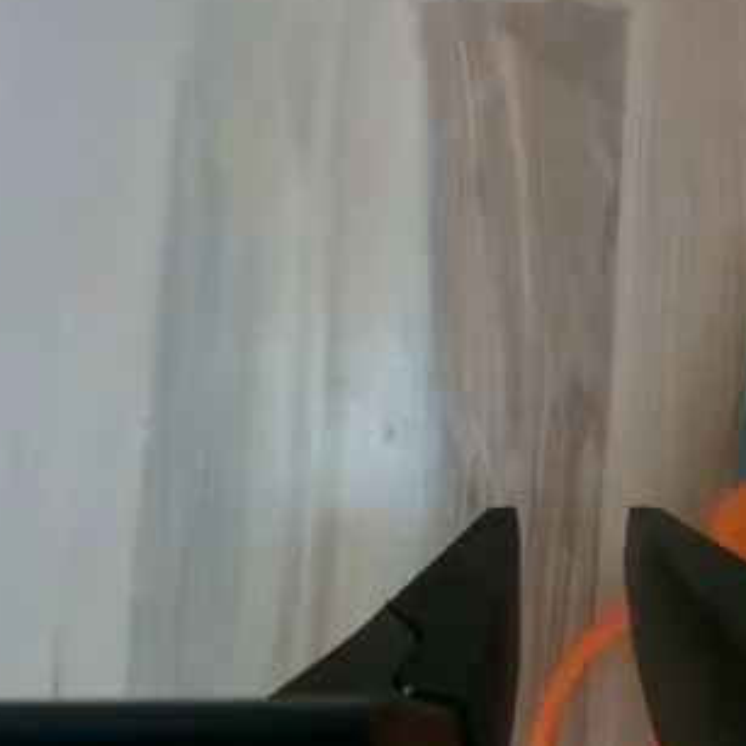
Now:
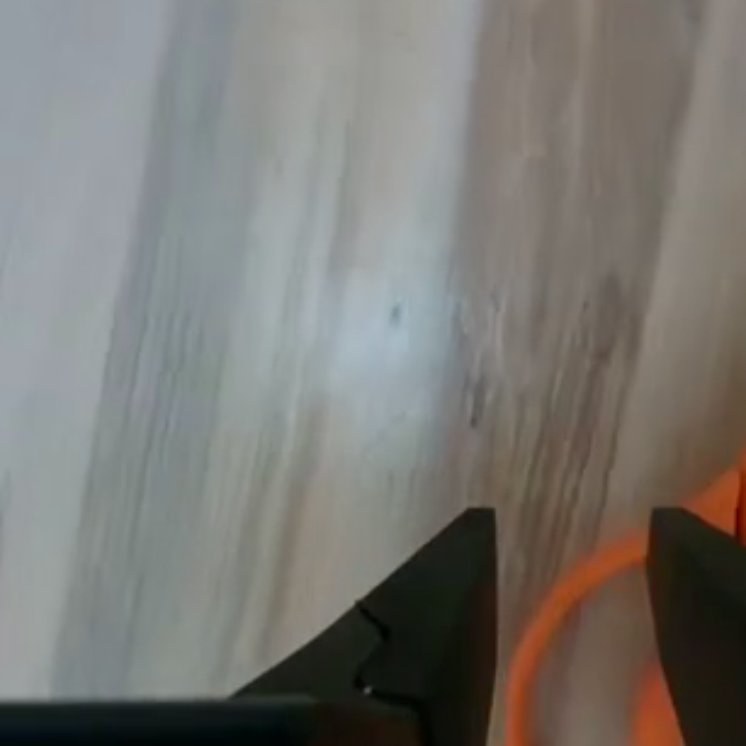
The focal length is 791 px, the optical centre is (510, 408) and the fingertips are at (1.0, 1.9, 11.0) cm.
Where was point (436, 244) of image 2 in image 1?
[417, 369]
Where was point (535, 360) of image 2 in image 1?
[518, 457]
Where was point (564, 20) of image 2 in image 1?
[504, 167]
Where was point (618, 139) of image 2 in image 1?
[563, 260]
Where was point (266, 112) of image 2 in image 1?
[257, 273]
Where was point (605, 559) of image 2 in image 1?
[603, 628]
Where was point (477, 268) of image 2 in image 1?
[456, 385]
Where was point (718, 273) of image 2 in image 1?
[665, 361]
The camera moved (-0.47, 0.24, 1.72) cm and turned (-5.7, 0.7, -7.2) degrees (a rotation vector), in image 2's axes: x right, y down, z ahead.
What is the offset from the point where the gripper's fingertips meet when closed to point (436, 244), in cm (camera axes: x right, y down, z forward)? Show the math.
Same point in image 1: (417, 369)
Lens distortion: small
With the camera's turn undone = (417, 369) rotated by (5.7, -0.7, 7.2) degrees = (417, 277)
Parallax in y = 277 − 244 = 33 px
Pixels from centre = 277 − 408 = -131 px
Depth = (focal length × move down − pixels from centre × move ahead) / parallax = (791 × 0.24 − (-131) × 1.72) / 33 = (189.84 − (-225.32)) / 33 = 415.16 / 33 = 12.6 cm
Right of the camera = (x − centre x) × depth / focal length = (436 − 510) × 12.6 / 791 = -1.2 cm
Down from the camera = (y − centre y) × depth / focal length = (244 − 408) × 12.6 / 791 = -2.6 cm
From the fingertips = (right, down, depth) − fingertips = (-1.2, -2.6, 12.6) − (1.0, 1.9, 11.0) = (-2.2, -4.5, 1.6) cm
Between the fingers? no
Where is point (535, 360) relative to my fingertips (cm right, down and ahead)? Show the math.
Same point in image 1: (518, 457)
Lens distortion: small
With the camera's turn undone = (518, 457) rotated by (5.7, -0.7, 7.2) degrees = (507, 378)
Parallax in x = 507 − 535 = -28 px
Pixels from centre = 507 − 510 = -3 px
Depth = (focal length × move right − pixels from centre × move ahead) / parallax = (791 × (-0.47) − (-3) × 1.72) / (-28) = (-371.77 − (-5.16)) / (-28) = -366.61 / (-28) = 13.1 cm
Right of the camera = (x − centre x) × depth / focal length = (535 − 510) × 13.1 / 791 = 0.4 cm
Down from the camera = (y − centre y) × depth / focal length = (360 − 408) × 13.1 / 791 = -0.8 cm
From the fingertips = (right, down, depth) − fingertips = (0.4, -0.8, 13.1) − (1.0, 1.9, 11.0) = (-0.6, -2.7, 2.1) cm
Between the fingers? no
